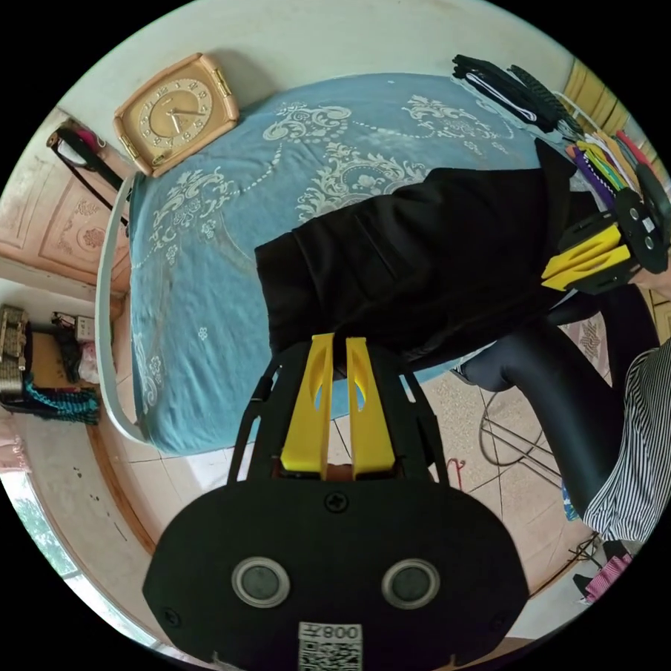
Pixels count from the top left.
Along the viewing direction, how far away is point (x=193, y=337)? 405 mm
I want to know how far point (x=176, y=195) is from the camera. 489 mm
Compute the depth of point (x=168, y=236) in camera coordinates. 465 mm
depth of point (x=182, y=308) 422 mm
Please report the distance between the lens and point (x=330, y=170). 421 mm
